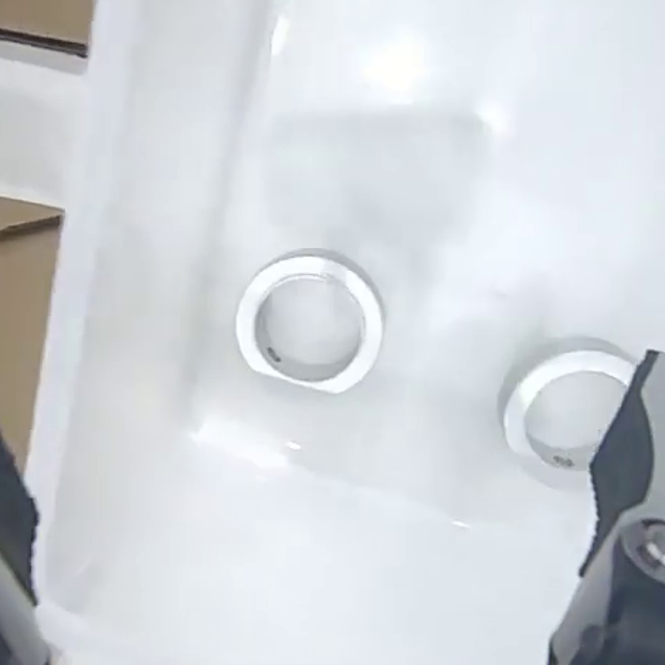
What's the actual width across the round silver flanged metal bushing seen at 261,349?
0.049 m
